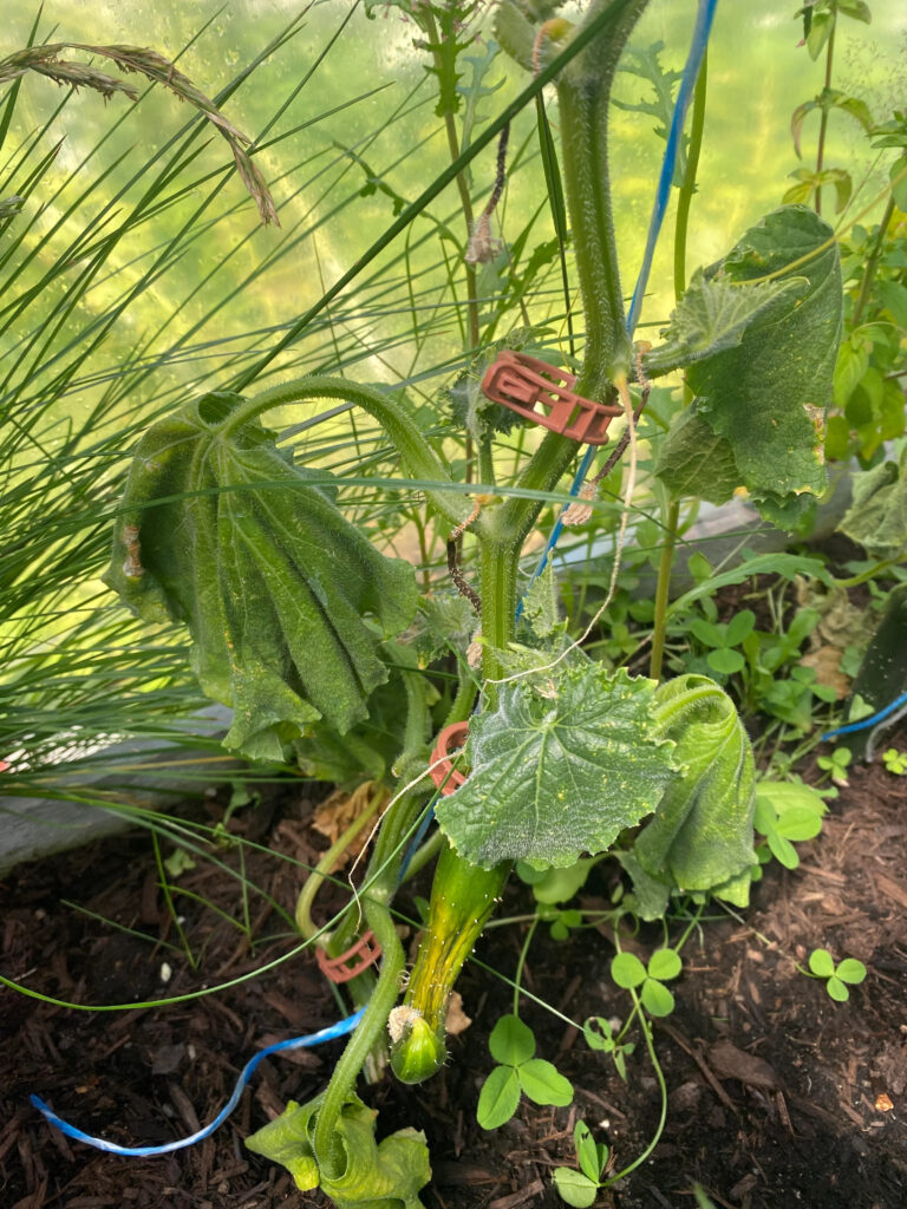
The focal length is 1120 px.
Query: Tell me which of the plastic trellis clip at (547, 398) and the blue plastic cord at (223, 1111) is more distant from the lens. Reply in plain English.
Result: The blue plastic cord is the farther one.
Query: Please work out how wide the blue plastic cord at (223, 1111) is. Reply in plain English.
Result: I'd put it at 0.004 m.
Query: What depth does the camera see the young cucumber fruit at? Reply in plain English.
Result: Somewhere near 0.458 m.
